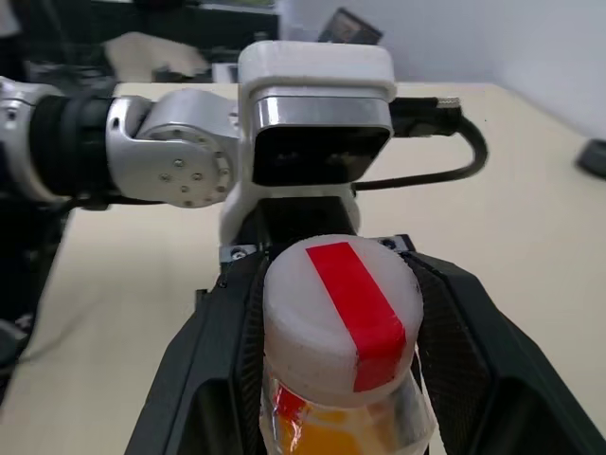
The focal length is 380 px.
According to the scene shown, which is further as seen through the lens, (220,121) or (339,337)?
(220,121)

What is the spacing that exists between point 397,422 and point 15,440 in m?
0.245

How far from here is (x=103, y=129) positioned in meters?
0.187

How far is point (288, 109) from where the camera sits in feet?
0.333

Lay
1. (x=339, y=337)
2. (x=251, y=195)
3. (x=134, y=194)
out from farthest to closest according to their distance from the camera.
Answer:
(x=134, y=194) → (x=251, y=195) → (x=339, y=337)

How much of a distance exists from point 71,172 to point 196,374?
0.176m

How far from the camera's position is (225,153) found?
0.188 meters

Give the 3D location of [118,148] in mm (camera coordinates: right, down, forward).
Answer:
(-89, -39, 182)

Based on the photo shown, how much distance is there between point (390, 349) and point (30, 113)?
20.6cm

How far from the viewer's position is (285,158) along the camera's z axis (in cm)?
12.0

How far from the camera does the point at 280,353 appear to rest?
81 millimetres

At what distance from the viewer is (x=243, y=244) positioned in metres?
0.155

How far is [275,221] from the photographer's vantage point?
144 mm

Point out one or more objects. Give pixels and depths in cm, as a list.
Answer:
- round white cap [341, 318]: 7.9 cm

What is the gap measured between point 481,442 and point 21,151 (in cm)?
22.3

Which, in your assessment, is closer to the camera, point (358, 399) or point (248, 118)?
point (358, 399)

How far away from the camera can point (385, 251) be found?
9.6cm

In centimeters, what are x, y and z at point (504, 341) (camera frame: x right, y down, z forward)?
(3.5, 1.9, 6.3)
